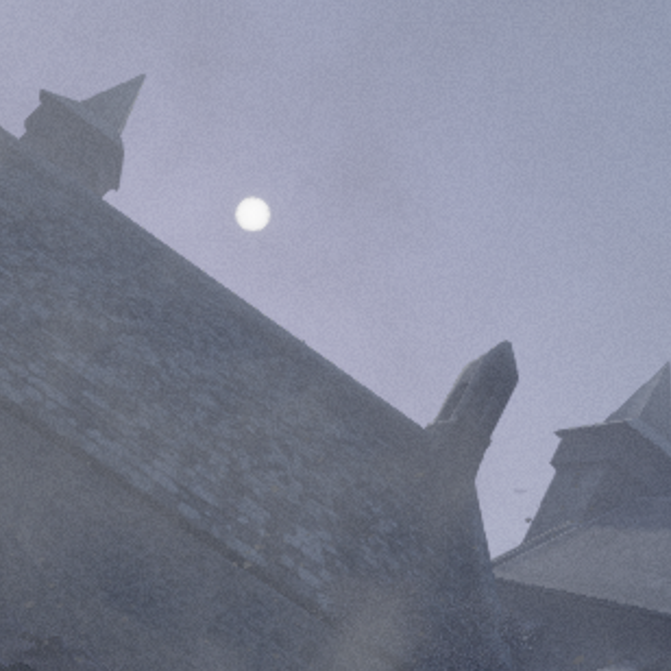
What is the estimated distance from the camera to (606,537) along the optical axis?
966 inches

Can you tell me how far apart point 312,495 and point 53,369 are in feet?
19.6

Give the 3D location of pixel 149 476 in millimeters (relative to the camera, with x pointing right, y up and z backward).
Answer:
(-3343, -2526, -12380)

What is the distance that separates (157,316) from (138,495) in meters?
5.72

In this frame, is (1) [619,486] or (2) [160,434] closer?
(2) [160,434]

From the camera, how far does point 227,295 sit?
20099mm

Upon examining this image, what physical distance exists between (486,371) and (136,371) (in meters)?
11.4

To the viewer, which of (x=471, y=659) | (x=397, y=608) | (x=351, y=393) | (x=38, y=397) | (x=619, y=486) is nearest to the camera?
(x=38, y=397)

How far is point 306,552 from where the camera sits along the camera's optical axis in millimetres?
13534

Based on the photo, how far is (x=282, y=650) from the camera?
40.7 feet

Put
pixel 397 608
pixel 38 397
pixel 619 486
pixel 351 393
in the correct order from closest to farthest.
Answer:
pixel 38 397 → pixel 397 608 → pixel 351 393 → pixel 619 486

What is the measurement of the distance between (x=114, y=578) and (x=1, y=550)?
1890mm

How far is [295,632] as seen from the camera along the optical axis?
12542 millimetres

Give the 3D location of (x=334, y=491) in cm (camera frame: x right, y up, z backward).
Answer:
(-4, -352, -1572)

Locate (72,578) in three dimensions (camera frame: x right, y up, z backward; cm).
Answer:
(-440, -407, -1153)

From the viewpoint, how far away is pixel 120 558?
11.8 m

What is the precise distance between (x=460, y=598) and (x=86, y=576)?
318 inches

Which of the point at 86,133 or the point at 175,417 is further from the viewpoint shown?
the point at 86,133

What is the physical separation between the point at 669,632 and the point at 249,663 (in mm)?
10798

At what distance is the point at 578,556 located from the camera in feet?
77.3

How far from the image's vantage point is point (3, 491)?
11458 mm

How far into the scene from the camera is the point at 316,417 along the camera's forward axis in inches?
699

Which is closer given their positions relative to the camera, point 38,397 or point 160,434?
point 38,397
